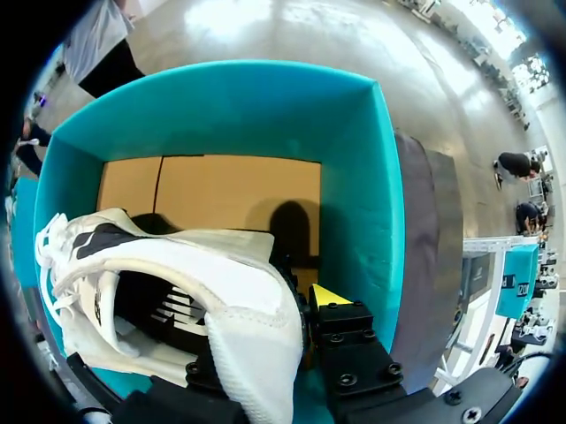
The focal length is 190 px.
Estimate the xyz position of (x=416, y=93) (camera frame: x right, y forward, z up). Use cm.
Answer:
(132.7, 136.6, 135.5)

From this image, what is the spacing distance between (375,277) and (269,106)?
136 mm

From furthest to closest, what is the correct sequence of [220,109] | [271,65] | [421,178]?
[421,178] > [220,109] > [271,65]

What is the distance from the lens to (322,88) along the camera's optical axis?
100mm

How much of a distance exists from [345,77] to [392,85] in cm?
195.4

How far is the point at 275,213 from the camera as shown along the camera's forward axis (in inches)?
8.15

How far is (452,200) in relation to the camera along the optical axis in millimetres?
261

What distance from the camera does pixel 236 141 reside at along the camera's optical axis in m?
0.176

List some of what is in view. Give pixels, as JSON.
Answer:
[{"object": "white shoe", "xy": [204, 275]}]

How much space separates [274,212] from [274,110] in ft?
0.366

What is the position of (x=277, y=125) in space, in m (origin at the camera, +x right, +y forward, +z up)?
(-0.016, 0.148, 0.079)

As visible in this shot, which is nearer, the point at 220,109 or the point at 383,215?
the point at 383,215

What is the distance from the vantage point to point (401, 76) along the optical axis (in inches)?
53.48

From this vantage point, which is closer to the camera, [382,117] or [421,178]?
[382,117]

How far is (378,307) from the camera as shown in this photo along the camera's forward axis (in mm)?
86

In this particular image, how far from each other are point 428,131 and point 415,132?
23.8cm

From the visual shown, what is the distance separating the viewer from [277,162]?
21.2cm

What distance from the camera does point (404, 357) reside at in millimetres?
219
